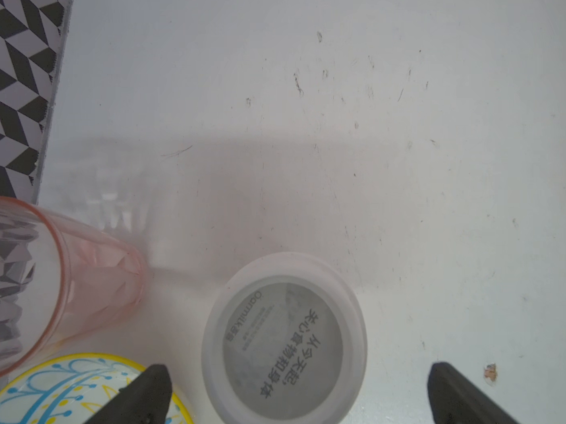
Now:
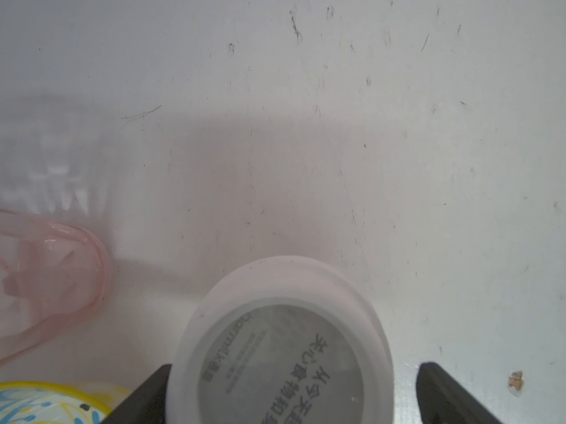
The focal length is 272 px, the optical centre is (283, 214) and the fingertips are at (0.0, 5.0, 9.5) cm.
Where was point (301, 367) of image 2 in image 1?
[298, 334]
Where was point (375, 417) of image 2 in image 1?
[348, 374]
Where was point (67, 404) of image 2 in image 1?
[124, 376]
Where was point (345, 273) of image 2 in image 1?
[336, 269]
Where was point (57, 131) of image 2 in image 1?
[110, 166]
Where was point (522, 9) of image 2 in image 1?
[477, 70]
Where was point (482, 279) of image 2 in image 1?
[456, 283]
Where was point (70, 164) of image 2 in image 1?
[119, 191]
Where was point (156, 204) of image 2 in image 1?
[186, 222]
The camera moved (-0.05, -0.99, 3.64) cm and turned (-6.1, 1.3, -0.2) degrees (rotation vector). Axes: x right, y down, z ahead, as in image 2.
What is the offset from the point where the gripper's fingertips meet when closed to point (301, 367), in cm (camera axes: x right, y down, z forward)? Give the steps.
In image 1: (298, 334)
Lens distortion: small
Without the rotation = (298, 334) rotated by (6.1, -1.3, 0.2) degrees = (291, 301)
Shift in y = 301 - 367 = -66 px
Pixels from centre = 301 - 214 = 87 px
Depth = (focal length * move down - pixels from centre * move ahead) / shift = (272 * (-0.99) - 87 * 3.64) / (-66) = (-269.28 - 316.68) / (-66) = -585.96 / (-66) = 8.9 cm
Right of the camera ~ 0.6 cm
Down from the camera ~ 4.7 cm
From the fingertips = (right, down, depth) - fingertips = (0.6, 4.7, 8.9) - (0.0, 5.0, 9.5) = (0.6, -0.3, -0.6) cm
Between the fingers? yes
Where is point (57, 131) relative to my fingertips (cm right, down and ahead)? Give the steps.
In image 1: (110, 166)
Lens distortion: small
Without the rotation = (110, 166) rotated by (6.1, -1.3, 0.2) degrees = (97, 134)
Shift in x = 97 - 57 = 40 px
Pixels from centre = 97 - 283 = -186 px
Depth = (focal length * move right - pixels from centre * move ahead) / shift = (272 * (-0.05) - (-186) * 3.64) / 40 = (-13.6 - (-677.04)) / 40 = 663.44 / 40 = 16.6 cm
Right of the camera ~ -13.9 cm
Down from the camera ~ -4.8 cm
From the fingertips = (right, down, depth) - fingertips = (-13.9, -4.8, 16.6) - (0.0, 5.0, 9.5) = (-13.9, -9.8, 7.1) cm
Between the fingers? no
